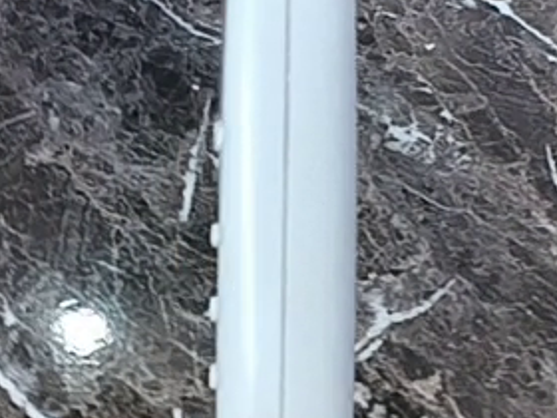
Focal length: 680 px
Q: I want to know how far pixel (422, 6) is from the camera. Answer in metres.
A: I'd estimate 0.464 m.
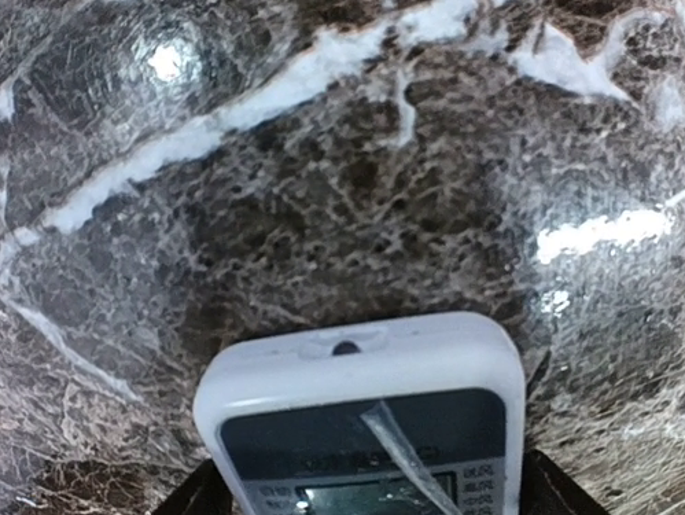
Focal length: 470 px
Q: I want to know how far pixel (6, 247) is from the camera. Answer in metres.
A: I'd estimate 0.078 m.
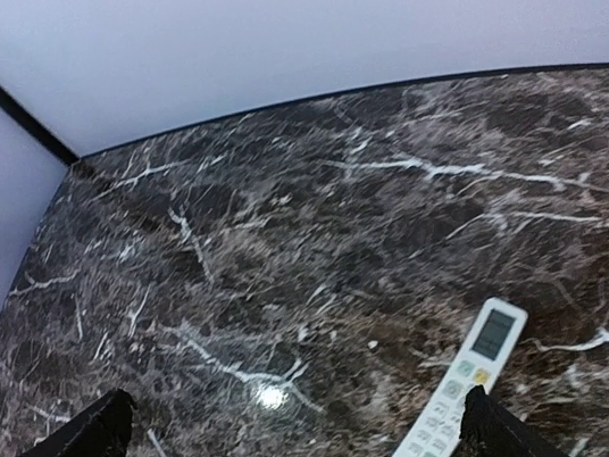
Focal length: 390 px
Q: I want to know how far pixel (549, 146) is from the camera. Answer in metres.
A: I'd estimate 0.338 m.
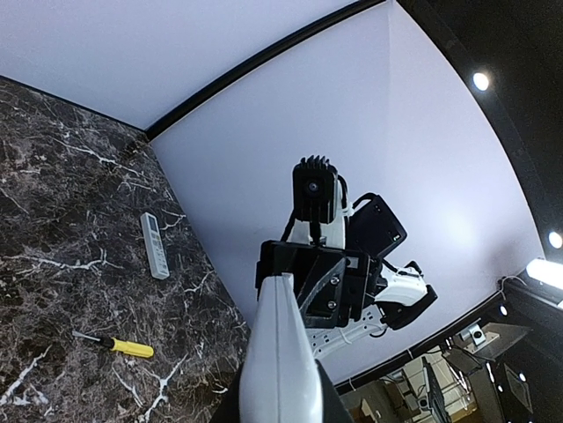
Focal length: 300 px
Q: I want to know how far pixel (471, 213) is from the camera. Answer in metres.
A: I'd estimate 0.757 m.
